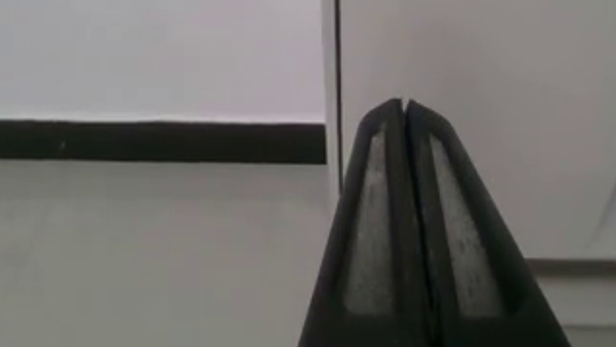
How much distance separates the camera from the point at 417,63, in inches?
~17.5 inches.
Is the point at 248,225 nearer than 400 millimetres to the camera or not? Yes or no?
No.
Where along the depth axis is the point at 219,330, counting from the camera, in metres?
~0.729 metres.
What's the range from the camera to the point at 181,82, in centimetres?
~81.2 centimetres.
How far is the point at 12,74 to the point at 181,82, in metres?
~0.211 metres.
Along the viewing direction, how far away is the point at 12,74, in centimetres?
~82.0 centimetres.
